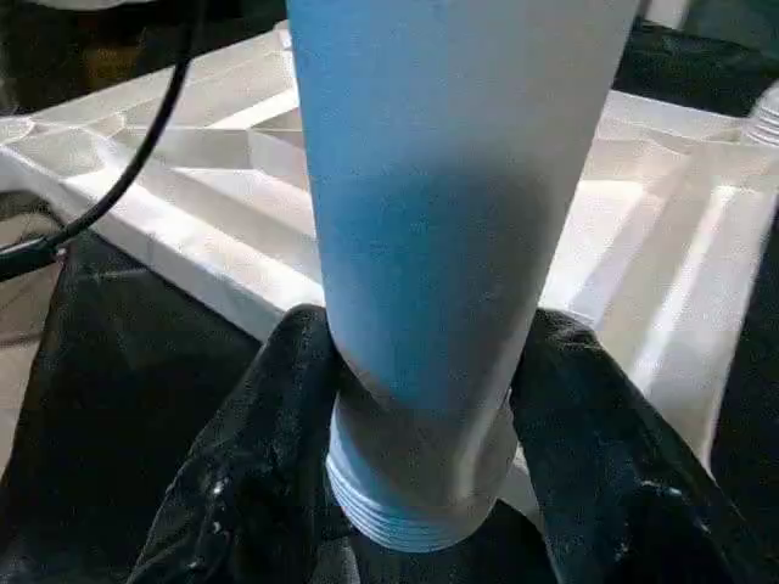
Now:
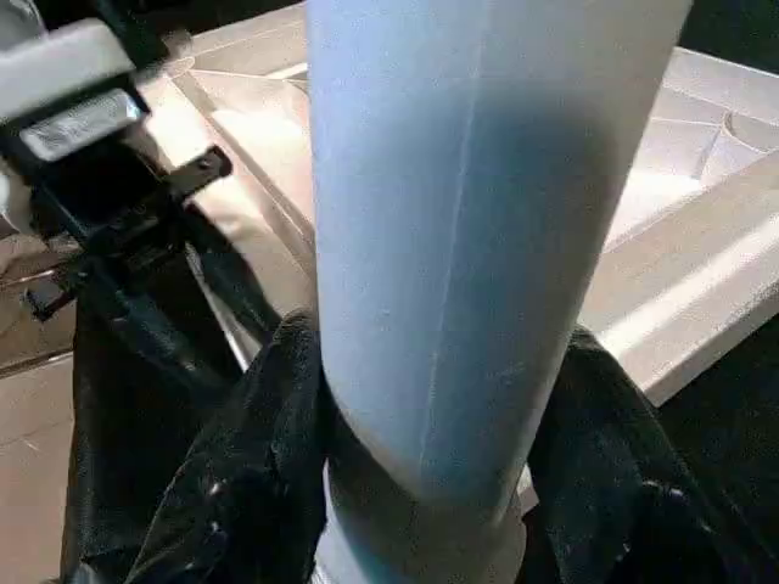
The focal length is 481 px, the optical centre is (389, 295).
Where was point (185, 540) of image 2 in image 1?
on the gripper
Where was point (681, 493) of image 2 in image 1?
on the gripper
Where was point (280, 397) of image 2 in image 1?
on the gripper
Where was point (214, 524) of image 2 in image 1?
on the gripper
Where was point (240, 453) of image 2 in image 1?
on the gripper
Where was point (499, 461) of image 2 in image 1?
on the gripper
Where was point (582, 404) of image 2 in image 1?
on the gripper
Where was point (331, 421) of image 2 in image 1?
on the gripper
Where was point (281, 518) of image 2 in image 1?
on the gripper
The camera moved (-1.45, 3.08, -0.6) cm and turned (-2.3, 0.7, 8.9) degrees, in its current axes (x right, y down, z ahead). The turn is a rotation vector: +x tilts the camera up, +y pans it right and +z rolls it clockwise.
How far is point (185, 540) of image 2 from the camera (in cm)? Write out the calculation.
In image 1: it moves with the camera, so can't triangulate
Depth: about 5.6 cm
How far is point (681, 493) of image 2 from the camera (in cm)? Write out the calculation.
In image 1: it moves with the camera, so can't triangulate
Depth: about 6.0 cm
